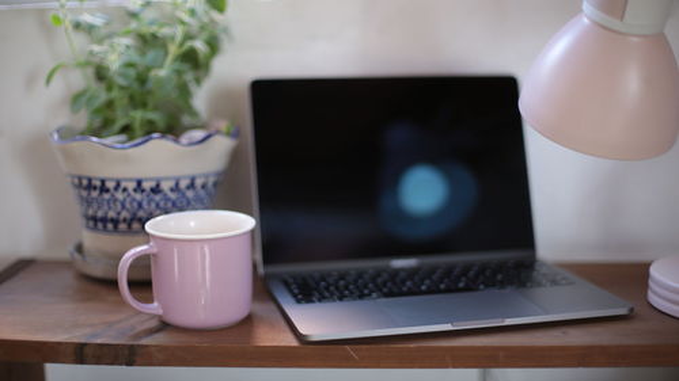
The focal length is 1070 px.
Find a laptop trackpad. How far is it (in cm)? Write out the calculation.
Location: (459, 308)
Edge pixels: (384, 309), (538, 307)
Apparent span = √((538 - 384)² + (309 - 307)²) = 154 px
True span ≈ 14.3 cm
Distance from the camera = focal length · true span / apparent span = 1070 · 14.3 / 154 = 99.4 cm
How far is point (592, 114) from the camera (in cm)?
90.6
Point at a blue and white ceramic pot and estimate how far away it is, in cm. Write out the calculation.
Location: (136, 187)
Edge pixels: (71, 252), (235, 132)
Apparent span = √((235 - 71)² + (252 - 132)²) = 203 px
True span ≈ 20.3 cm
Distance from the camera = focal length · true span / apparent span = 1070 · 20.3 / 203 = 107.0 cm
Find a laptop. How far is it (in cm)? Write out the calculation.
Location: (402, 209)
Edge pixels: (253, 138), (630, 312)
Apparent span = √((630 - 253)² + (312 - 138)²) = 415 px
True span ≈ 43.6 cm
Distance from the camera = focal length · true span / apparent span = 1070 · 43.6 / 415 = 112.4 cm
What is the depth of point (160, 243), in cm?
95.6
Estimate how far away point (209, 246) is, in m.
0.949
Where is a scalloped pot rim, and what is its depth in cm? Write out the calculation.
Location: (137, 141)
Edge pixels: (52, 140), (236, 137)
Apparent span = √((236 - 52)² + (140 - 137)²) = 184 px
True span ≈ 18.5 cm
Distance from the camera = focal length · true span / apparent span = 1070 · 18.5 / 184 = 107.6 cm
